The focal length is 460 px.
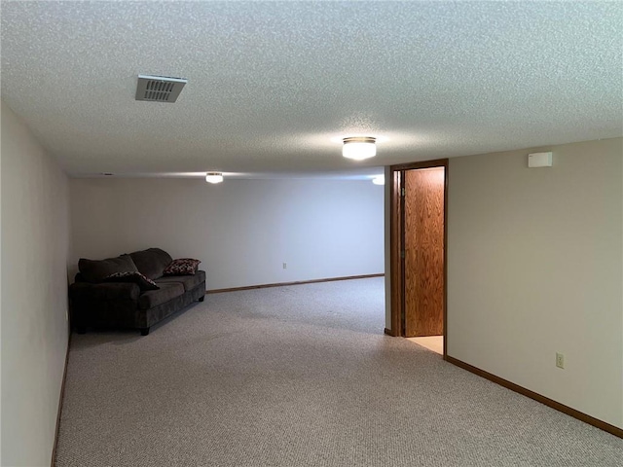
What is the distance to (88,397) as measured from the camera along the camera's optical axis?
12.1 feet

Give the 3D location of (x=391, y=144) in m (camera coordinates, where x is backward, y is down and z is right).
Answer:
(-3.20, -0.62, 0.56)

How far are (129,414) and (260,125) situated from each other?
240 centimetres

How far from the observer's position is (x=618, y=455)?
2.78 meters

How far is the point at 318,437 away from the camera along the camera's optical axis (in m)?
3.03

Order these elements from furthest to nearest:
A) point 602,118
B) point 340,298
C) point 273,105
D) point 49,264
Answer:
point 340,298 → point 49,264 → point 602,118 → point 273,105

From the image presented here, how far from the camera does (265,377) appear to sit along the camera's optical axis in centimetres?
407

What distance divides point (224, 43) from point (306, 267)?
750 centimetres

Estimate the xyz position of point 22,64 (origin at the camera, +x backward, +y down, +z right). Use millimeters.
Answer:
(-1312, -485, -828)

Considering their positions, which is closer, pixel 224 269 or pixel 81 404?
pixel 81 404

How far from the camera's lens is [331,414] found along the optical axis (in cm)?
334

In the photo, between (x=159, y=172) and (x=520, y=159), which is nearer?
(x=520, y=159)

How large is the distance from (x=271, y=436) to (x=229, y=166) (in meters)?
2.85

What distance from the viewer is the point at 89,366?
4.36m

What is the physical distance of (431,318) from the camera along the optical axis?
532 centimetres

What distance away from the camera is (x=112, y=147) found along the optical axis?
10.5ft

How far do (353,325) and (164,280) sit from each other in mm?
2727

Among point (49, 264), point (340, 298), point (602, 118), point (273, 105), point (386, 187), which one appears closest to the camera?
point (273, 105)

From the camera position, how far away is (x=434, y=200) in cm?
526

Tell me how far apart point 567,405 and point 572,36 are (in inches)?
120

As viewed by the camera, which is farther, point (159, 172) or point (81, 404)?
point (159, 172)

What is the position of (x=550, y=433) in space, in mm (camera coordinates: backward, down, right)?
(-3057, 1338, 1598)

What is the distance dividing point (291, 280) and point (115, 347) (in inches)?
157
